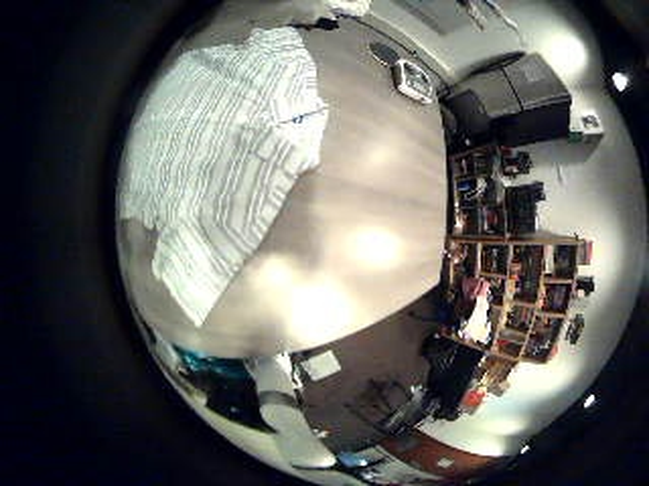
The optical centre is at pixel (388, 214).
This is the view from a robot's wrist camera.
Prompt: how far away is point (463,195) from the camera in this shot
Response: 2.0 m

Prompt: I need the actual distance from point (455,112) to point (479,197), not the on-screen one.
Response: 1.1 m

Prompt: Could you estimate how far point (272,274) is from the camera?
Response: 0.2 m

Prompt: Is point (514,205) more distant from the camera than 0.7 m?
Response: yep

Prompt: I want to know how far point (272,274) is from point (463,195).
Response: 2.2 m

